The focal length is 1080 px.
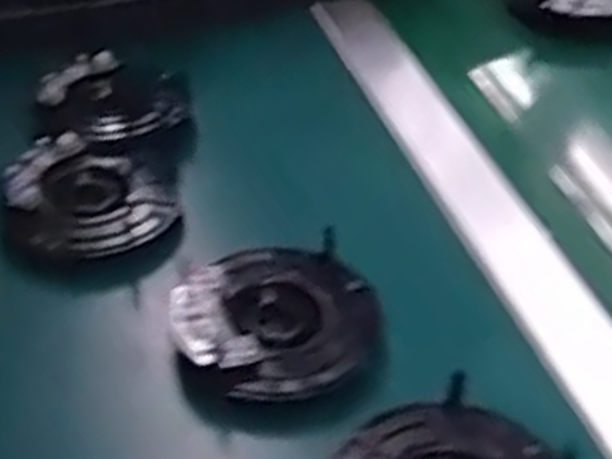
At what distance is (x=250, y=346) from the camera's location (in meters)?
0.51

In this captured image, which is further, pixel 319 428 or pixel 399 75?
pixel 399 75

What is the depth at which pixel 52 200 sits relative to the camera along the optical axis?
0.60 m

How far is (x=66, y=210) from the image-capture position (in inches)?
23.71

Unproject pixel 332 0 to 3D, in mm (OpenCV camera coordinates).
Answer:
(20, -176, 830)

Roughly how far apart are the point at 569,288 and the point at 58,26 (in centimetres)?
44.5

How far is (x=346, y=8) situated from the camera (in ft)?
2.69

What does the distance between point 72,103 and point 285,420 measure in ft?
0.89

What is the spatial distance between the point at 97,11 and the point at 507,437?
42.4 cm

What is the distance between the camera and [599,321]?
2.874 feet

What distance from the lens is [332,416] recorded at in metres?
0.51

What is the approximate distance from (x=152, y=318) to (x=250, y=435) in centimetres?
9.8

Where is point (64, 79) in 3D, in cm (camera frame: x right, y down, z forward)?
(-15.5, -9.6, 68.3)

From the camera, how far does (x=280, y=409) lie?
0.51 metres

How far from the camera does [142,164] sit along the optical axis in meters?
0.63

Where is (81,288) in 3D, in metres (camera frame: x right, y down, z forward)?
(-0.124, 0.032, 0.588)

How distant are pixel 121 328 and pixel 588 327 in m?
0.43

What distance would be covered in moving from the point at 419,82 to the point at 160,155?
279 mm

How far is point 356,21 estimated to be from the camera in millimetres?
821
